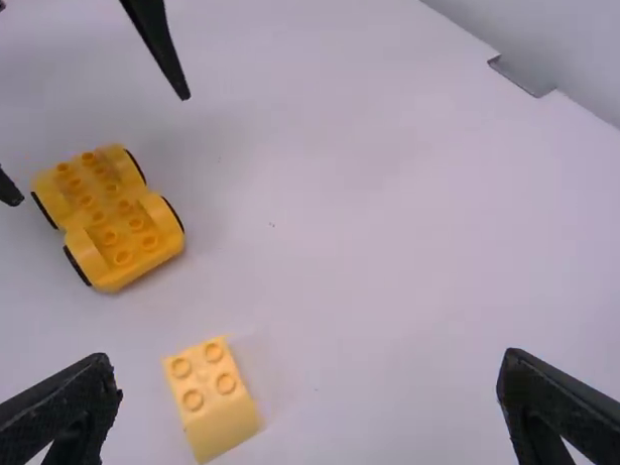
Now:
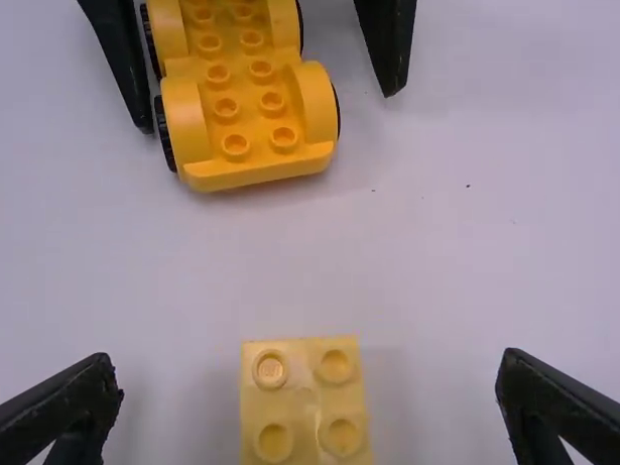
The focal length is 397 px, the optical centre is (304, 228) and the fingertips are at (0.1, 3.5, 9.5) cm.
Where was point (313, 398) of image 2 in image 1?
[206, 371]
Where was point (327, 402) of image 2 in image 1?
[213, 370]
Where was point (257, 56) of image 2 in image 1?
[119, 198]
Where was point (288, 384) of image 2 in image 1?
[192, 370]
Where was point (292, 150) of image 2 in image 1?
[157, 248]
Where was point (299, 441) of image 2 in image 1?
[204, 393]
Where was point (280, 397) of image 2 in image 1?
[189, 377]
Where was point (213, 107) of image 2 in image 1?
[102, 240]
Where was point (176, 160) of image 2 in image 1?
[89, 279]
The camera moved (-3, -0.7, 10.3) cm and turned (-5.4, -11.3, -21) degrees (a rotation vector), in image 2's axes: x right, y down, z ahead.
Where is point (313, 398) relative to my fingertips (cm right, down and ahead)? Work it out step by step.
Same point in image 1: (206, 371)
Lens distortion: small
Without the rotation = (206, 371) rotated by (5.4, 11.3, 21) degrees = (251, 298)
Parallax in y = 298 - 398 = -100 px
Pixels from centre = 298 - 228 = 70 px
Depth = (focal length * move down - pixels from centre * move ahead) / parallax = (397 * (-0.7) - 70 * 10.3) / (-100) = (-277.9 - 721) / (-100) = -998.9 / (-100) = 10.0 cm
Right of the camera = (x - centre x) * depth / focal length = (313 - 304) * 10.0 / 397 = 0.2 cm
Down from the camera = (y - centre y) * depth / focal length = (398 - 228) * 10.0 / 397 = 4.3 cm
From the fingertips = (right, down, depth) - fingertips = (0.2, 4.3, 10.0) - (0.1, 3.5, 9.5) = (0.1, 0.8, 0.5) cm
Would closing now pinch that exact spot? yes
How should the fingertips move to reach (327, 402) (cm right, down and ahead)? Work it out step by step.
Same point in image 1: (213, 370)
Lens distortion: small
Without the rotation = (213, 370) rotated by (5.4, 11.3, 21) degrees = (257, 300)
Parallax in y = 300 - 402 = -102 px
Pixels from centre = 300 - 228 = 72 px
Depth = (focal length * move down - pixels from centre * move ahead) / parallax = (397 * (-0.7) - 72 * 10.3) / (-102) = (-277.9 - 741.6) / (-102) = -1019.5 / (-102) = 10.0 cm
Right of the camera = (x - centre x) * depth / focal length = (327 - 304) * 10.0 / 397 = 0.6 cm
Down from the camera = (y - centre y) * depth / focal length = (402 - 228) * 10.0 / 397 = 4.4 cm
From the fingertips = (right, down, depth) - fingertips = (0.6, 4.4, 10.0) - (0.1, 3.5, 9.5) = (0.5, 0.9, 0.5) cm
Would closing now pinch that exact spot? maybe
